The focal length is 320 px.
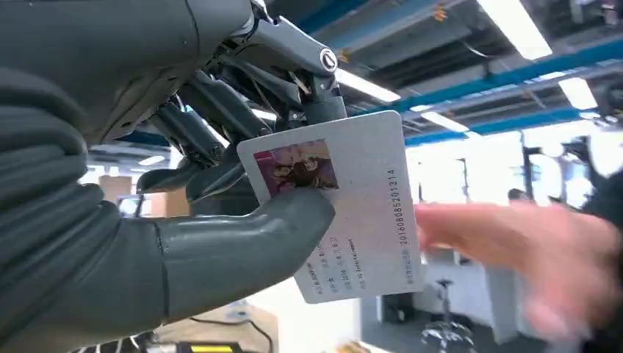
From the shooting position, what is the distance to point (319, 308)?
0.603 metres

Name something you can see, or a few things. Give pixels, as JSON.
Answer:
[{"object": "white card", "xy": [346, 205]}]
